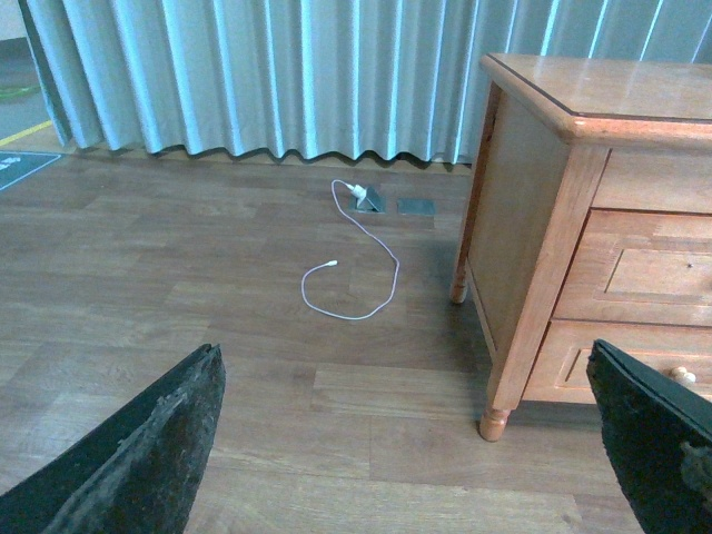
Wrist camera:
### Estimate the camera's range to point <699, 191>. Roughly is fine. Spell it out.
Forty-four centimetres.

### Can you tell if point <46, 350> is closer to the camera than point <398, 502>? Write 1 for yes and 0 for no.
0

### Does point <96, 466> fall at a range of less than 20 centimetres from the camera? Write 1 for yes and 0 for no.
1

